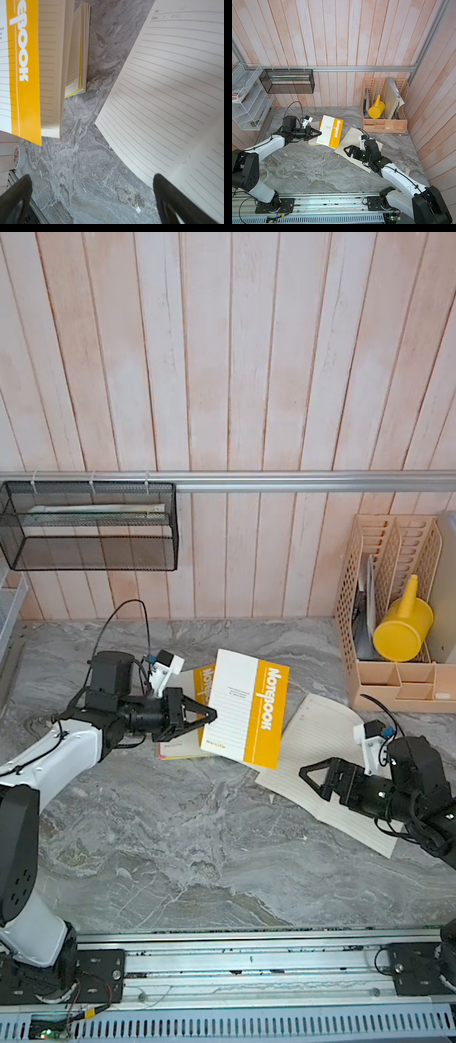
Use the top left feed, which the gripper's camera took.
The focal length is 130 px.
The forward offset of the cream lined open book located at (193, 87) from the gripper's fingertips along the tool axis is 8.2 cm.
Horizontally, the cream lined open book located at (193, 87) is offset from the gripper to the right.
